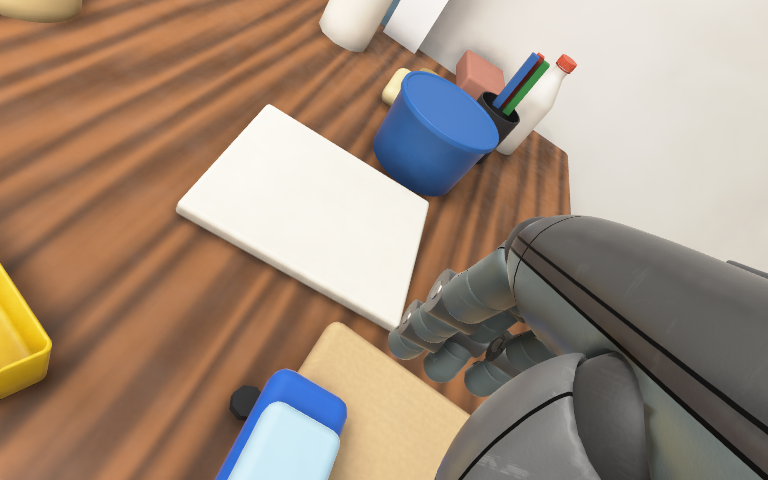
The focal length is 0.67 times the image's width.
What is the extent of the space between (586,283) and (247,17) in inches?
34.02

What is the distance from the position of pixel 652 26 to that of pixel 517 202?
49.4 cm

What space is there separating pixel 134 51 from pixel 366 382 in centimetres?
49.8

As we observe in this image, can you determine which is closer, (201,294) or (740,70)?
(201,294)

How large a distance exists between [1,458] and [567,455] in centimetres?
38.5

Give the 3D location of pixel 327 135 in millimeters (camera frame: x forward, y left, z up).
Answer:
(741, 81, 149)

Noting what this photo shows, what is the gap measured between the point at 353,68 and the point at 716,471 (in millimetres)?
916

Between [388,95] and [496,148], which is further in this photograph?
[496,148]

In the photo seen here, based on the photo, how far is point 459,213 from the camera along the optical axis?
2.583 ft

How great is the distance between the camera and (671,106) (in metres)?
1.12

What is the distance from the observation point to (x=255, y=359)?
1.519ft

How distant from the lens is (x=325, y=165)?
664 mm

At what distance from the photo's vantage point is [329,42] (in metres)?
0.93

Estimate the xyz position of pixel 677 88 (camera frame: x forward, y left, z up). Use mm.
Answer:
(1097, -621, 320)

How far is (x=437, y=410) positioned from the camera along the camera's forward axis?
494 millimetres

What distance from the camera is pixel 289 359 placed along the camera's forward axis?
0.48 m

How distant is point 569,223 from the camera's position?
4.87 inches

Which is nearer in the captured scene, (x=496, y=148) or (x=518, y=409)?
(x=518, y=409)

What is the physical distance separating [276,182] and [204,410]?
10.78 inches

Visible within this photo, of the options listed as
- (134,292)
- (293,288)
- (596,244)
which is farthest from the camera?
(293,288)

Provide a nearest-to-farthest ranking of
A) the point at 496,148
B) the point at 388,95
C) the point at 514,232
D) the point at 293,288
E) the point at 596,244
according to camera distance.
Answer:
the point at 596,244 < the point at 514,232 < the point at 293,288 < the point at 388,95 < the point at 496,148

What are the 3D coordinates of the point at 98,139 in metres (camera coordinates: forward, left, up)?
(0.530, 0.291, 0.103)

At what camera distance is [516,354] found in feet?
0.71
